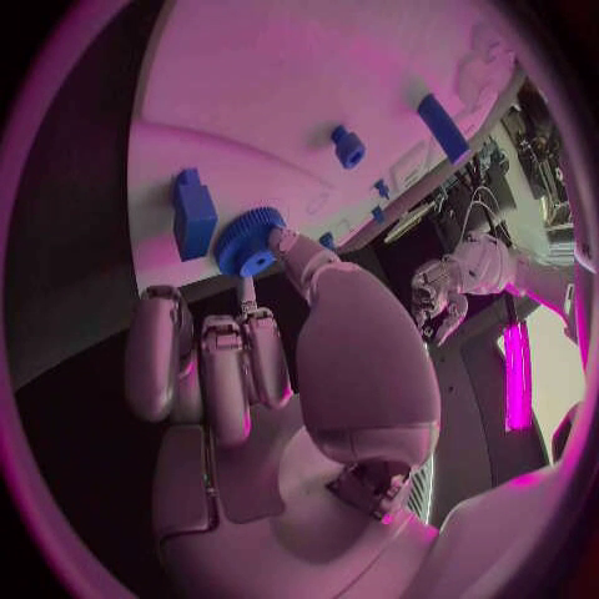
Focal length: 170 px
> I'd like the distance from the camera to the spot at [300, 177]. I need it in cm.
10.5 cm.
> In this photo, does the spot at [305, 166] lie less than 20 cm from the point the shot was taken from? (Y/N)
Y.
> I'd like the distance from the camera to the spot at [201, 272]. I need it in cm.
13.7 cm.
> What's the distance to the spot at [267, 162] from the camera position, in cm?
8.0 cm.
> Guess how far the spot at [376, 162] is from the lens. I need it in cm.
13.2 cm.
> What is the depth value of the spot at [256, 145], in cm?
6.7 cm.
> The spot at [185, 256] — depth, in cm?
6.3 cm.
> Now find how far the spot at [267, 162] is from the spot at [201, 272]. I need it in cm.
9.8 cm.
